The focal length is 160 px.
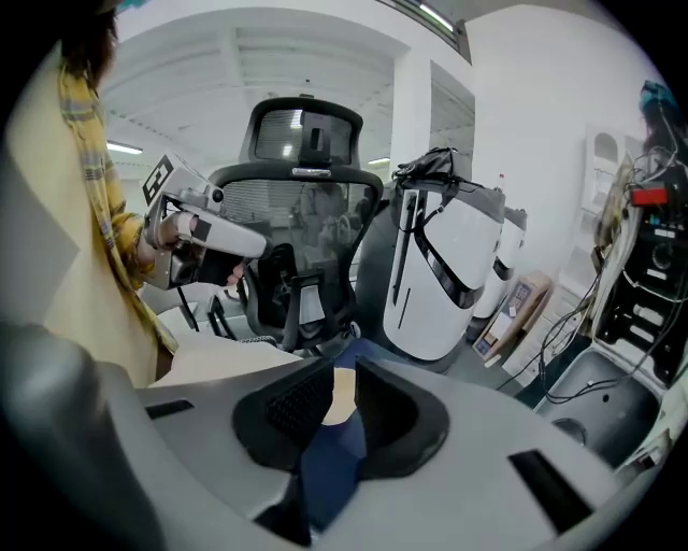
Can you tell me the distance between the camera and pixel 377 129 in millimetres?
2831

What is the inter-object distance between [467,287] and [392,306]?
1.196ft

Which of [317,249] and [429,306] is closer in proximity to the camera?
[317,249]

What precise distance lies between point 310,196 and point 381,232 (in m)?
0.47

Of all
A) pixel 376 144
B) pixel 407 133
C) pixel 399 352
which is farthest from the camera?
pixel 376 144

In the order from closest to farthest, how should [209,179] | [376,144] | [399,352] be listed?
1. [209,179]
2. [399,352]
3. [376,144]

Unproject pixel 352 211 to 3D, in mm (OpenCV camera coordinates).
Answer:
(23, -220, 525)

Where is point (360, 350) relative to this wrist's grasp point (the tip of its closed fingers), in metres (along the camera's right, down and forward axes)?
(0.070, 0.244, 0.517)

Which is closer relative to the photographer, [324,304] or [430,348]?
[324,304]

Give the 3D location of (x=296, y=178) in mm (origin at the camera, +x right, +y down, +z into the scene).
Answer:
(-116, -233, 342)

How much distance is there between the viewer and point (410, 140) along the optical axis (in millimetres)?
979

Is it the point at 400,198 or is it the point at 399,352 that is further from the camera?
the point at 399,352

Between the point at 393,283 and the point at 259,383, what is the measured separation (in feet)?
2.56

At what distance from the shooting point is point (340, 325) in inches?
28.72

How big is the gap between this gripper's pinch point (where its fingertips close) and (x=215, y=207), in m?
0.23

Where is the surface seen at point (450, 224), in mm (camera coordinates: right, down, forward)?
(391, -194, 524)

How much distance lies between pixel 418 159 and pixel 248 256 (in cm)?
74.3

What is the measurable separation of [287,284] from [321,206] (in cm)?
29.8

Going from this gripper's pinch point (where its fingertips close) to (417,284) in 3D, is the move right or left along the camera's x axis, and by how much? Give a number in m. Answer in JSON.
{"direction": "right", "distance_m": 0.325}

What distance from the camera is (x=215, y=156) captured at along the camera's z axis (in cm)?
336.8

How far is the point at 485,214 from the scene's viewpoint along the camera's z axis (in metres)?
0.45

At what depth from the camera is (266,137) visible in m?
0.30

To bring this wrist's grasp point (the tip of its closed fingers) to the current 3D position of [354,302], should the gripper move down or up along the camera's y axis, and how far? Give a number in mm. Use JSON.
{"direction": "down", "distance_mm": 72}

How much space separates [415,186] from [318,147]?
18.44 inches

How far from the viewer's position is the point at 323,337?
26.71 inches

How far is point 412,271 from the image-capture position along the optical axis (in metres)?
0.69

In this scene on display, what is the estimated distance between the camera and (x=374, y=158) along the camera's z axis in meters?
4.61
